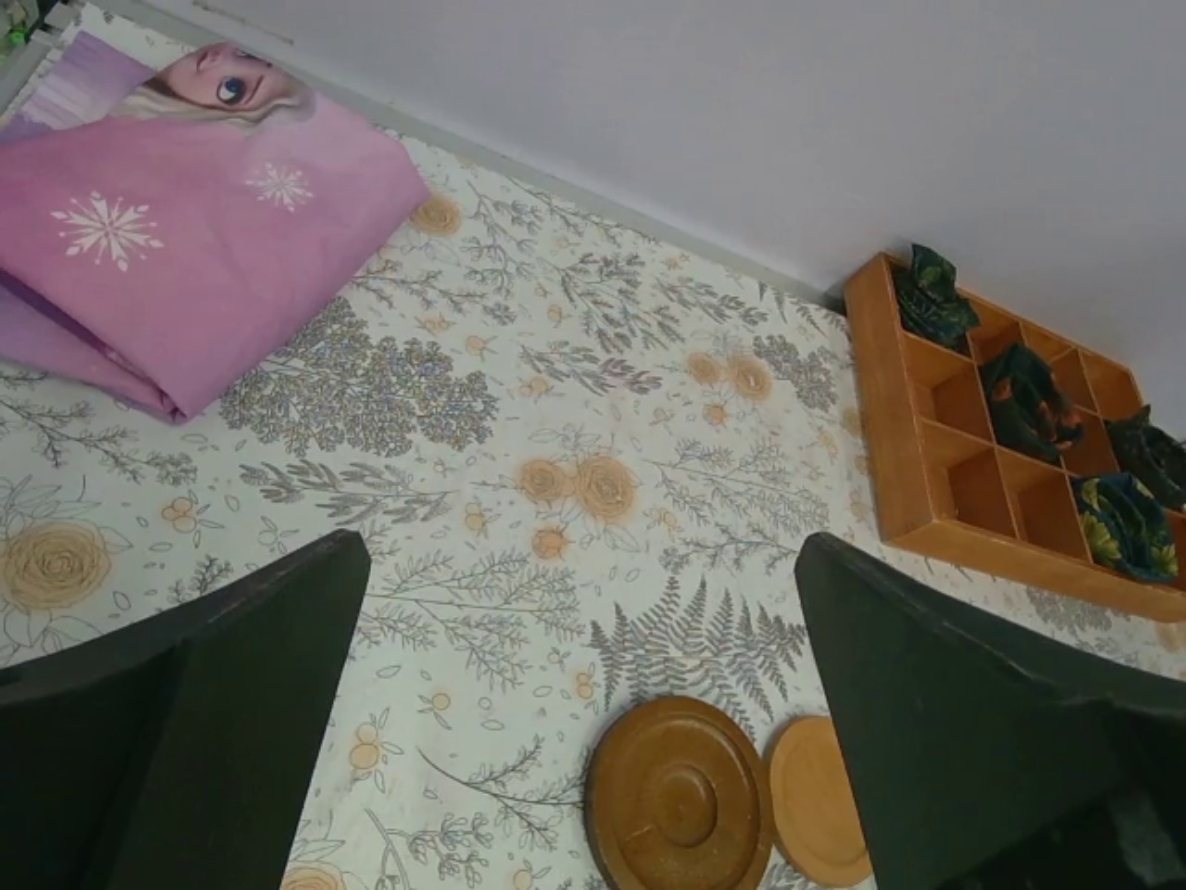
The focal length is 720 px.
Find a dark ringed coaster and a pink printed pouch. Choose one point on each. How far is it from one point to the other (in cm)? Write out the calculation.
Dark ringed coaster: pixel (679, 798), depth: about 37.4 cm
Pink printed pouch: pixel (186, 241), depth: about 34.3 cm
Difference in the image plane: about 37.0 cm
Depth difference = 37.4 - 34.3 = 3.1 cm
Total distance = sqrt(difference in the image plane^2 + depth difference^2) = sqrt(37.0^2 + 3.1^2) = 37.1 cm
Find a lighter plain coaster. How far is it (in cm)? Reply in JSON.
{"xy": [816, 798], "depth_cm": 40.8}
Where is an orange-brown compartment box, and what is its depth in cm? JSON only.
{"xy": [964, 464], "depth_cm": 58.9}
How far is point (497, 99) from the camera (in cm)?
50.8
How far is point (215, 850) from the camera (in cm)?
9.1
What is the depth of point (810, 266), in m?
0.634
